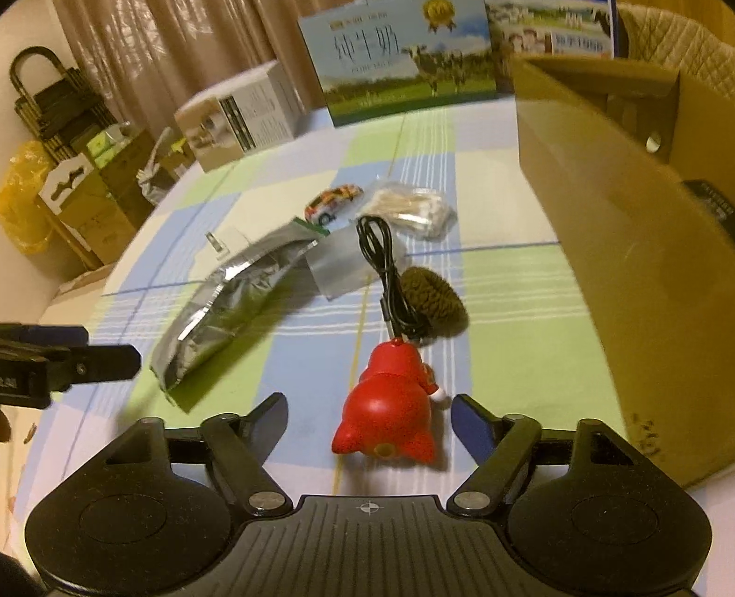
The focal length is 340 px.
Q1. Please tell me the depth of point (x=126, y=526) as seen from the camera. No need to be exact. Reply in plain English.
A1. I'd estimate 4 centimetres.

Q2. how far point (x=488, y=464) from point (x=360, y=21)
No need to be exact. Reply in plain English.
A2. It's about 54 centimetres.

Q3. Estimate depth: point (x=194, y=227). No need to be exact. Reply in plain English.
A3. 44 centimetres from the camera.

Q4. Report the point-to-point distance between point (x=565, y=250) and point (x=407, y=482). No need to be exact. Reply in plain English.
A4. The distance is about 20 centimetres.

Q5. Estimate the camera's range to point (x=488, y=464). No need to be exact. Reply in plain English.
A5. The camera is 7 centimetres from point (x=488, y=464).

